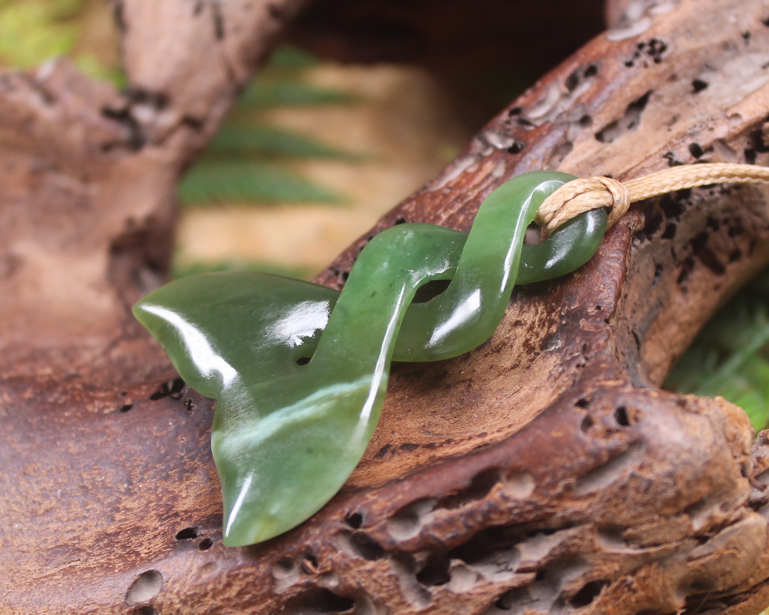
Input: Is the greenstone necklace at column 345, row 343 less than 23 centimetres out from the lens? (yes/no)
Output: yes
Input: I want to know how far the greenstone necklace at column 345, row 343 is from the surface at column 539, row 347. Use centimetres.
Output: approximately 2.3 centimetres
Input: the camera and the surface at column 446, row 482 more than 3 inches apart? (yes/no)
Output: yes
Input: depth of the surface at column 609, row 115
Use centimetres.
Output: approximately 12.4 centimetres
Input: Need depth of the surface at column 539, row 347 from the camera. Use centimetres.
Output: approximately 10.9 centimetres
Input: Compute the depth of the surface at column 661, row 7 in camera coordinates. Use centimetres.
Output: approximately 13.0 centimetres
